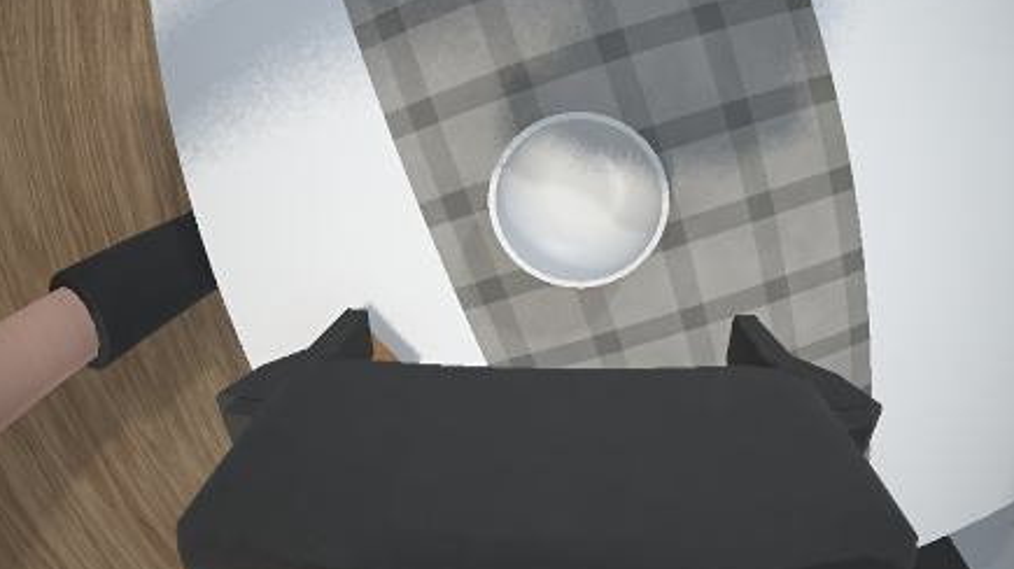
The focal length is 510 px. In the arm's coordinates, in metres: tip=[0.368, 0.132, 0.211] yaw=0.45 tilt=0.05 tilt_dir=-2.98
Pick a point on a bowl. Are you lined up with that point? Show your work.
Bowl: pixel (579, 199)
Going straight down, the gripper lands at: (564, 218)
Error right in the picture ≈ 0.007 m
Error up in the picture ≈ 0.010 m
Picture right, in the arm's axes = (cos(yaw), sin(yaw)) = (cos(0.45), sin(0.45)) = (0.900, 0.435)
Picture up, in the arm's axes = (-sin(yaw), cos(yaw)) = (-0.435, 0.900)
Move = error right × picture right + error up × picture up = 0.007 × (0.900, 0.435) + 0.010 × (-0.435, 0.900) = (0.002, 0.012) m
Goal = tip + move = (0.368, 0.132) + (0.002, 0.012) = (0.370, 0.144) m
Length of the move = √(0.002² + 0.012²) = 0.012 m
Lined up (within 0.02 m)? 0.012 < 0.02, so yes
